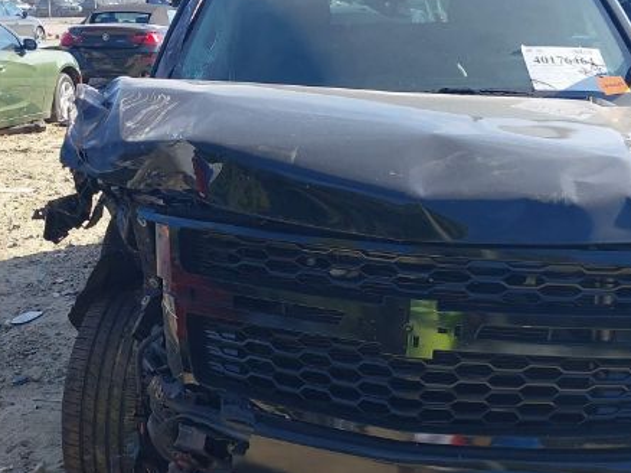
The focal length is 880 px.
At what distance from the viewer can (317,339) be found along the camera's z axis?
210 centimetres

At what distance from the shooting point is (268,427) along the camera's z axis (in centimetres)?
211

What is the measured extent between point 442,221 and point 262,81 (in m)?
1.46

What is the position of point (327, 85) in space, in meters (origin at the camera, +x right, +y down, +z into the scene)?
(0.04, -0.53, 3.11)

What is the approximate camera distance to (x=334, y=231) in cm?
199

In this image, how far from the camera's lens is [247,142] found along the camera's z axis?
84.3 inches

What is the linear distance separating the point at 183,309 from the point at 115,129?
0.53 m

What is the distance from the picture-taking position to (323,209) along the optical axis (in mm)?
1982

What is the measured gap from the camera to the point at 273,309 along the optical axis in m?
2.13

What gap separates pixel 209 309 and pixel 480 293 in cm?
68

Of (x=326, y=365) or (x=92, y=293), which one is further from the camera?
(x=92, y=293)

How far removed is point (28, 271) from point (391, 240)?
427 cm

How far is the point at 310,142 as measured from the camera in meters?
2.14

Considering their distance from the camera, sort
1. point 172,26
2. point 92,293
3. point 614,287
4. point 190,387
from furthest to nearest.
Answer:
point 172,26 > point 92,293 > point 190,387 > point 614,287

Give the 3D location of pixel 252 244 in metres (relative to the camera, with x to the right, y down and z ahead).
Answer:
(-0.15, 0.02, 2.11)

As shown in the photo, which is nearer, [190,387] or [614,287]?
[614,287]

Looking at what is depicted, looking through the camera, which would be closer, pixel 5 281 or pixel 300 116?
pixel 300 116

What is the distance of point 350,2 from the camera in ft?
11.5

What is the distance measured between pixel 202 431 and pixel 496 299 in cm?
81

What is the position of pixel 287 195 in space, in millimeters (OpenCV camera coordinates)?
(-64, -93, 2019)

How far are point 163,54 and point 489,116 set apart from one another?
5.01 feet

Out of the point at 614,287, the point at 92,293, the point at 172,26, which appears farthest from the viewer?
the point at 172,26

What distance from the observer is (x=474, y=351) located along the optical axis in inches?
77.5
